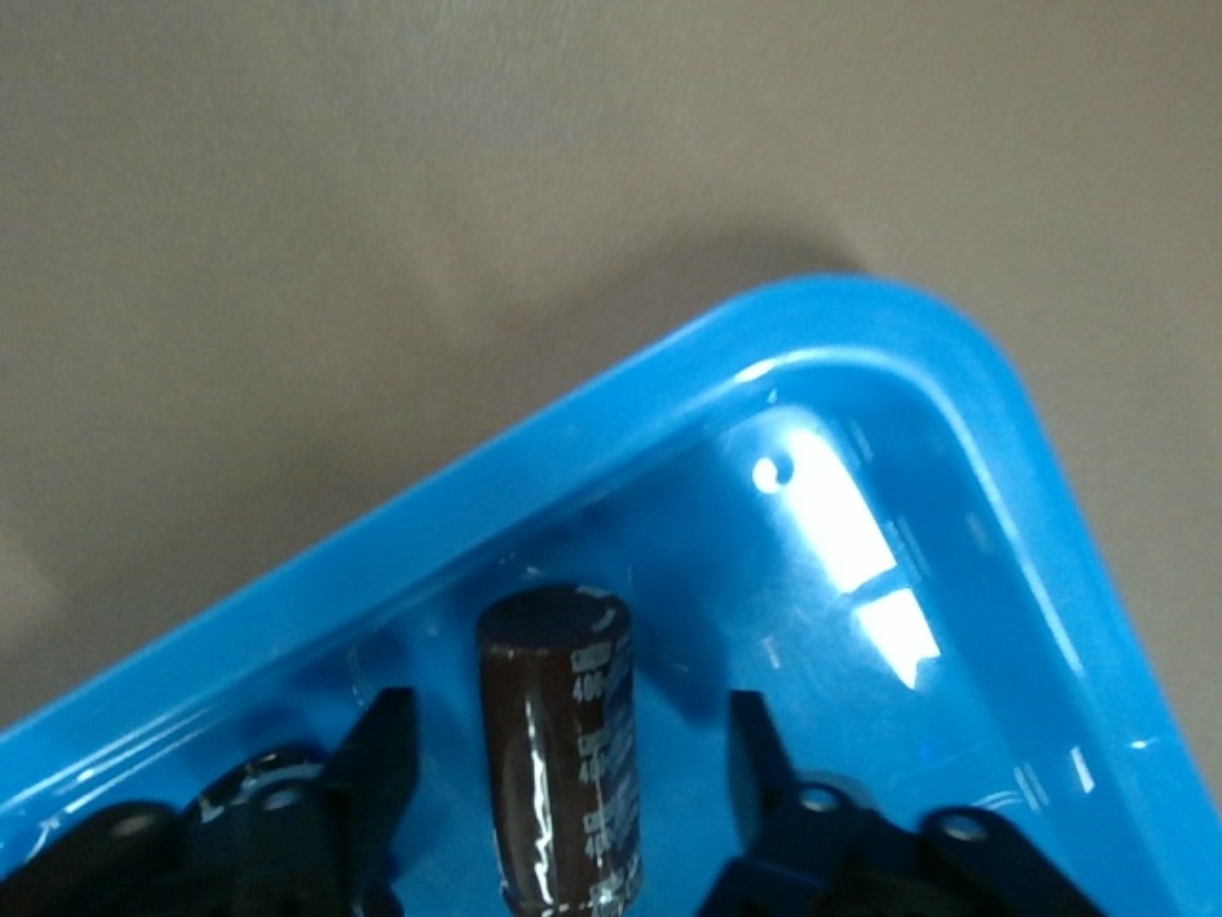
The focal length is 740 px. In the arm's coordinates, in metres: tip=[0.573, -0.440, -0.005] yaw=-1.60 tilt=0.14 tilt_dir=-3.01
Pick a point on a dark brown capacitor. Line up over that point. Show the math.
Dark brown capacitor: at (560, 736)
Going straight down, the gripper lands at: (570, 746)
Offset right in the picture ~ 0.000 m
Offset up in the picture ~ 0.021 m
Picture right, in the arm's axes = (cos(yaw), sin(yaw)) = (cos(-1.60), sin(-1.60)) = (-0.029, -1.000)
Picture up, in the arm's axes = (-sin(yaw), cos(yaw)) = (1.000, -0.029)
Move = offset right * picture right + offset up * picture up = 0.000 * (-0.029, -1.000) + 0.021 * (1.000, -0.029) = (0.021, -0.001) m
New position = tip + move = (0.573, -0.440) + (0.021, -0.001) = (0.594, -0.441) m
Distance to move = sqrt(0.021**2 + (-0.001)**2) = 0.021 m
Already lined up (within 0.02 m)? 0.021 >= 0.02, so no
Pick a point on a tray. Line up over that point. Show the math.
Tray: at (898, 325)
Going straight down, the gripper lands at: (570, 746)
Offset right in the picture ~ 0.053 m
Offset up in the picture ~ 0.093 m
Picture right, in the arm's axes = (cos(yaw), sin(yaw)) = (cos(-1.60), sin(-1.60)) = (-0.029, -1.000)
Picture up, in the arm's axes = (-sin(yaw), cos(yaw)) = (1.000, -0.029)
Move = offset right * picture right + offset up * picture up = 0.053 * (-0.029, -1.000) + 0.093 * (1.000, -0.029) = (0.091, -0.056) m
New position = tip + move = (0.573, -0.440) + (0.091, -0.056) = (0.664, -0.496) m
Distance to move = sqrt(0.091**2 + (-0.056)**2) = 0.107 m
Already lined up (within 0.02 m)? 0.107 >= 0.02, so no
